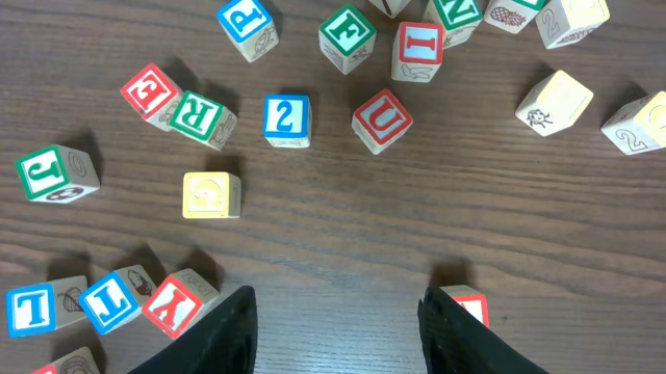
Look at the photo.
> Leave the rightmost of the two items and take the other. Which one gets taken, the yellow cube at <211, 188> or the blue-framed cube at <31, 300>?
the blue-framed cube
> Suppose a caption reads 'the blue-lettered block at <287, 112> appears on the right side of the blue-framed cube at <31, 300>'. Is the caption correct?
yes
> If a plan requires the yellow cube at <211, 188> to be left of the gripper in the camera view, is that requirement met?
yes
